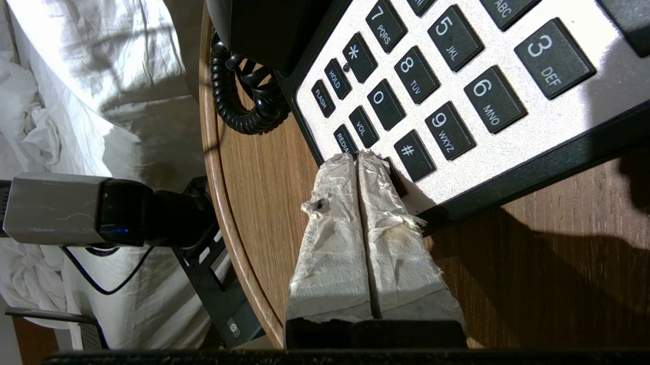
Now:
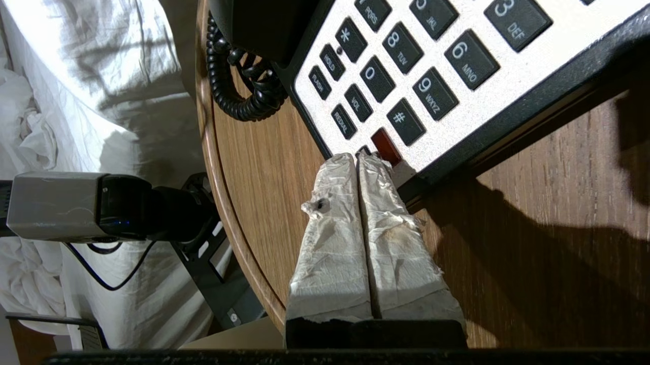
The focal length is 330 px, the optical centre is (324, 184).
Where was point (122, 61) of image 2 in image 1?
[125, 63]
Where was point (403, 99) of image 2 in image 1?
[413, 131]
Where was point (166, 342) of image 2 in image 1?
[165, 341]
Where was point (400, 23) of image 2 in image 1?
[416, 48]
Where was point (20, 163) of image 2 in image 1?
[23, 158]
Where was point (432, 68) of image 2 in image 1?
[449, 102]
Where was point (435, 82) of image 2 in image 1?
[451, 119]
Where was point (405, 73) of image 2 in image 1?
[418, 103]
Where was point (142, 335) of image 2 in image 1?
[142, 334]
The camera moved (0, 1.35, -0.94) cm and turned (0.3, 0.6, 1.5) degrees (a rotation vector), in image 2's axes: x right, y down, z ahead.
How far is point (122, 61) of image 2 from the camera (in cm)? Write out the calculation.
In image 1: (125, 63)
Lens distortion: small
With the camera's turn undone = (125, 63) rotated by (-0.3, -0.6, -1.5) degrees = (118, 69)
Parallax in y = 69 − 61 = 8 px, too small to triangulate
Depth ≈ 42.0 cm
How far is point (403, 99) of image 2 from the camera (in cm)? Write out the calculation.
In image 1: (413, 131)
Lens distortion: small
With the camera's turn undone = (413, 131) rotated by (-0.3, -0.6, -1.5) degrees = (408, 131)
Parallax in y = 131 − 99 = 32 px
Pixels from centre = 131 − 184 = -53 px
Depth = (focal length × move down − pixels from centre × move ahead) ÷ parallax = (330 × 1.35 − (-53) × (-0.94)) ÷ 32 = (445.5 − 49.82) ÷ 32 = 395.68 ÷ 32 = 12.4 cm
